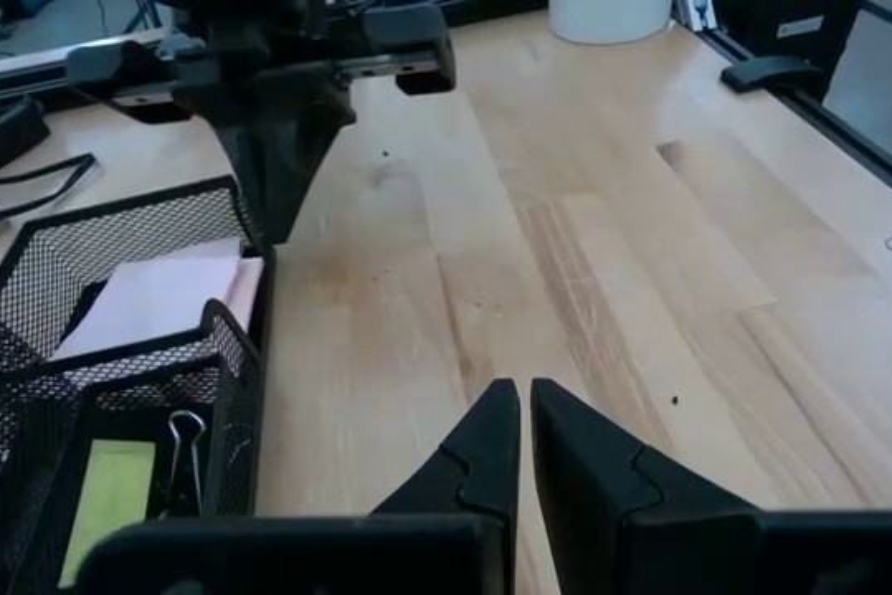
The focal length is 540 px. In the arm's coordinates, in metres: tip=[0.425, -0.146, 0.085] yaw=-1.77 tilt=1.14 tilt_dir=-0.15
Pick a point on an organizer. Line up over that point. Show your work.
Organizer: pixel (25, 405)
Where the gripper would land: (527, 556)
Offset right in the image ≈ -0.183 m
Offset up in the image ≈ 0.049 m
Image right, in the arm's axes = (cos(yaw), sin(yaw)) = (cos(-1.77), sin(-1.77)) = (-0.198, -0.980)
Image up, in the arm's axes = (-sin(yaw), cos(yaw)) = (0.980, -0.198)
Move = offset right × image right + offset up × image up = -0.183 × (-0.198, -0.980) + 0.049 × (0.980, -0.198) = (0.084, 0.170) m
Target = tip + move = (0.425, -0.146) + (0.084, 0.170) = (0.509, 0.024) m
Length of the move = √(0.084² + 0.170²) = 0.190 m
Lined up already (within 0.02 m)? 0.190 ≥ 0.02, so no
